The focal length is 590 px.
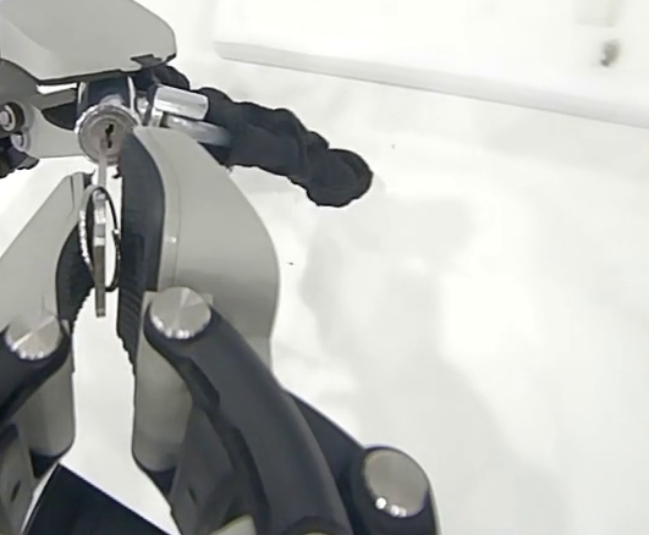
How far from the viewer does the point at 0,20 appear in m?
0.144

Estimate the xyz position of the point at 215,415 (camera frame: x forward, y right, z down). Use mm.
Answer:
(77, -14, 19)

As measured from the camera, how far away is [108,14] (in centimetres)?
16.6

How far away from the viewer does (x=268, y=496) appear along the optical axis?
0.069m

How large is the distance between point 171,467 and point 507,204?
393 millimetres

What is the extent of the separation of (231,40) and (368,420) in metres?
0.296

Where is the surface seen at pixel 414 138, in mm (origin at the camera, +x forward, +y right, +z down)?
(457, 64, -95)

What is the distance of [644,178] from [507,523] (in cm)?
24.2

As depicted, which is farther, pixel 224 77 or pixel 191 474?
pixel 224 77

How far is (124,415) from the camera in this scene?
18.98 inches

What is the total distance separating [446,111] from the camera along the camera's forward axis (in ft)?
1.487

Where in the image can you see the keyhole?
(109,132)

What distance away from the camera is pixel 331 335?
46.6 cm

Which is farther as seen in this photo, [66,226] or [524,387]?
[524,387]

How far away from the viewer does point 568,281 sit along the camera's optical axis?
45.0 centimetres

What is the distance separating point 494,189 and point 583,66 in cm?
9.6

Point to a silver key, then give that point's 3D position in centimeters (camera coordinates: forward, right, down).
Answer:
(100, 241), at (10.3, -4.1, -0.4)

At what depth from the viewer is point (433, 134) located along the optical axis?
45.5 centimetres

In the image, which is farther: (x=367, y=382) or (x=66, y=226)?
(x=367, y=382)
